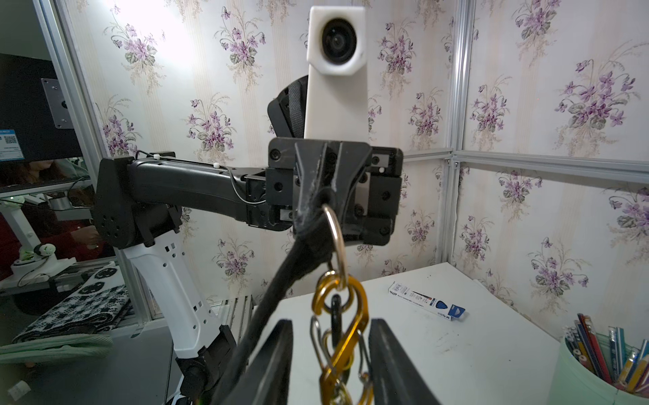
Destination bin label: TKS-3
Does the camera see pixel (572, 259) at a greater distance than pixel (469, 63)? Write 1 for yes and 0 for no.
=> 0
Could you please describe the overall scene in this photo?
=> A black and white robot arm with a camera mounted on it stands in a booth lined with floral wallpaper. Metal clips hang in front of a white work surface, which has a small blue and white package on it. A light green container full of pens and pencils stands at the right.
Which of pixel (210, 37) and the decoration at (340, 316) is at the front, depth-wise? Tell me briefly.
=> That would be the decoration at (340, 316).
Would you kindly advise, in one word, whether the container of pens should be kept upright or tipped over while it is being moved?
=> Upright
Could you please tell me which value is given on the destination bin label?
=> The destination bin label gives the value TKS-3.
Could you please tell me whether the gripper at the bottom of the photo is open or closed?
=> The gripper is open, with a gap between its two black fingers.
